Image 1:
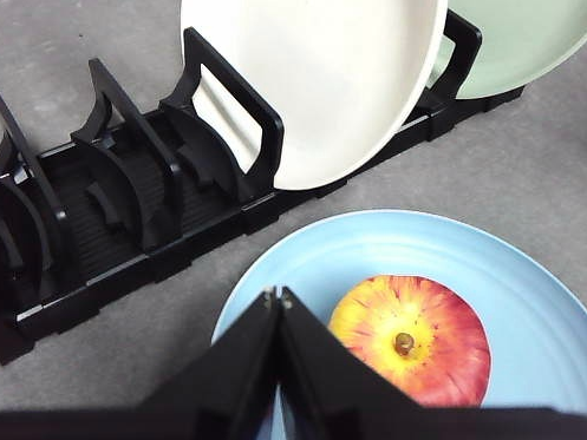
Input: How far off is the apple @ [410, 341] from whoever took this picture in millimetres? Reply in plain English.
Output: Along the camera's viewing axis, the apple @ [410, 341] is 215 mm out.
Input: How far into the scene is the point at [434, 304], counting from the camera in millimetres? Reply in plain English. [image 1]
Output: The distance between the lens and the point at [434, 304] is 227 mm.
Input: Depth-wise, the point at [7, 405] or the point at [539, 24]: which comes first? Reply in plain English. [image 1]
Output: Comparing the point at [7, 405] and the point at [539, 24], the smaller distance from the camera belongs to the point at [7, 405].
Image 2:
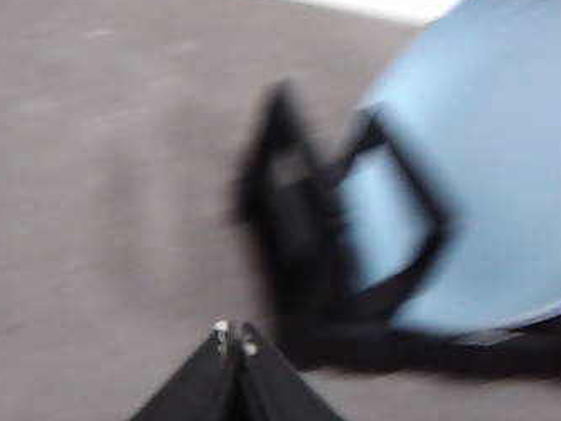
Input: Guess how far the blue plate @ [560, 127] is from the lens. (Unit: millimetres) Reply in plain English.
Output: The blue plate @ [560, 127] has a depth from the camera of 365 mm.
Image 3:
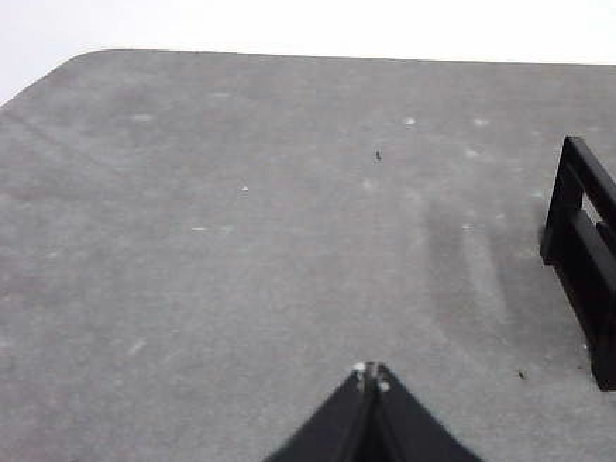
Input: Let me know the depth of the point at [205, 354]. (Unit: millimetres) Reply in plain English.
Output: The point at [205, 354] appears at a camera distance of 316 mm.
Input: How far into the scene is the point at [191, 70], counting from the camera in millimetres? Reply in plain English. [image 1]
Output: Judging by eye, the point at [191, 70] is 358 mm from the camera.
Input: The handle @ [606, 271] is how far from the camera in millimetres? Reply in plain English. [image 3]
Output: The z-distance from the camera to the handle @ [606, 271] is 296 mm.
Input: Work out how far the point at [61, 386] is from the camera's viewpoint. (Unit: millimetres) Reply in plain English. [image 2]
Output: From the lens, the point at [61, 386] is about 280 mm away.
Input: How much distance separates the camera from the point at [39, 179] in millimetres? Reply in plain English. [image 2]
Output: The range from the camera to the point at [39, 179] is 386 mm.
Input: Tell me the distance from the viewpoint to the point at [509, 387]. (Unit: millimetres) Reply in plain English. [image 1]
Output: From where the picture was taken, the point at [509, 387] is about 285 mm away.
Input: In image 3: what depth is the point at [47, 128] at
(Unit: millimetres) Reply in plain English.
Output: The point at [47, 128] sits 568 mm from the camera.
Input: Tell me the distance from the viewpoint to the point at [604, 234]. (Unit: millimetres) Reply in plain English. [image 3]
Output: The z-distance from the camera to the point at [604, 234] is 353 mm.
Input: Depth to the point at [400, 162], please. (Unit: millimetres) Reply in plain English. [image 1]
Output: The depth at the point at [400, 162] is 388 mm.
